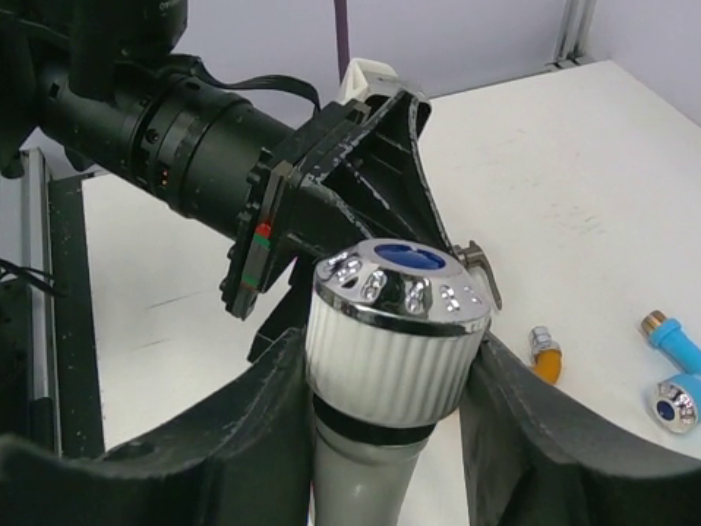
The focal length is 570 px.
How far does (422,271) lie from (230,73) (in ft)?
2.115

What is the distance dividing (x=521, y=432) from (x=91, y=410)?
1.451 ft

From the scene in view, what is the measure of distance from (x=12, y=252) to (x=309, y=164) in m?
0.476

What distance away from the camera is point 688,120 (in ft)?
2.192

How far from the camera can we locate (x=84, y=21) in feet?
0.679

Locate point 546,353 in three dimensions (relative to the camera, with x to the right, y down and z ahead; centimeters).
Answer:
(15.3, 7.1, 43.3)

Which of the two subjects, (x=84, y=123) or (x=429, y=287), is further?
(x=84, y=123)

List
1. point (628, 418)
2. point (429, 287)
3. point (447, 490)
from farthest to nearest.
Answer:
1. point (628, 418)
2. point (447, 490)
3. point (429, 287)

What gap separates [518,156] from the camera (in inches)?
24.97

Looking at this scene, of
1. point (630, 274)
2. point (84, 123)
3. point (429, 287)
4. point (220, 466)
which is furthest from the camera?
point (630, 274)

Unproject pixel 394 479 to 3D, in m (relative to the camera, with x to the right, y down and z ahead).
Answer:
(0.009, 0.045, 0.117)

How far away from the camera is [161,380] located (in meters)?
0.462

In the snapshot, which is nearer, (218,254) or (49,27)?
(49,27)

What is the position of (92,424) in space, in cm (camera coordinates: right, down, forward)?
(-19.3, 12.2, 44.2)

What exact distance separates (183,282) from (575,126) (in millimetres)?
478

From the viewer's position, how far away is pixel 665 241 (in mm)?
534

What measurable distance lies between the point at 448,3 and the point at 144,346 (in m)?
0.556

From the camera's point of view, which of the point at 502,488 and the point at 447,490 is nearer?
the point at 502,488

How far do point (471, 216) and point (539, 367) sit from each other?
193mm

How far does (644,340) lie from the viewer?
459 millimetres

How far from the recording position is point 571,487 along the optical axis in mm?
51

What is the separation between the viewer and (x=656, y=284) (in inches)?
19.61

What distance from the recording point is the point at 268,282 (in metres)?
0.225
